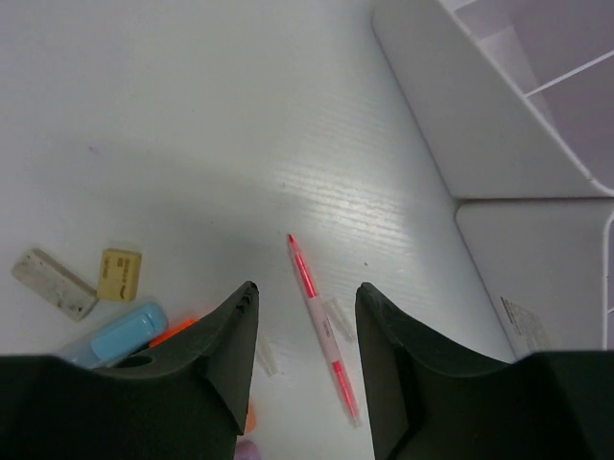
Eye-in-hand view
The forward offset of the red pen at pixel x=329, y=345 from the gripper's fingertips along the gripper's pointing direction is 1.4 in.
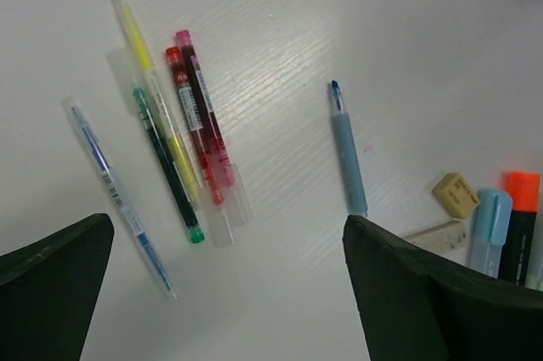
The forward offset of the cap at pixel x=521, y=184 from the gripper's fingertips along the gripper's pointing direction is 4.5 in.
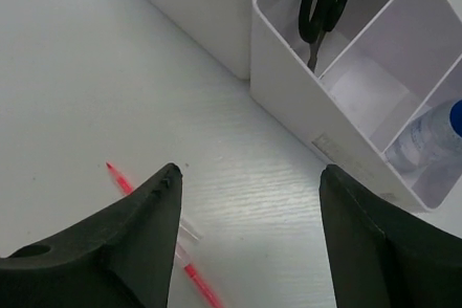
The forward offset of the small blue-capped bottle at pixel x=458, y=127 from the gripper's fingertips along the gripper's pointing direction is 2.1 in.
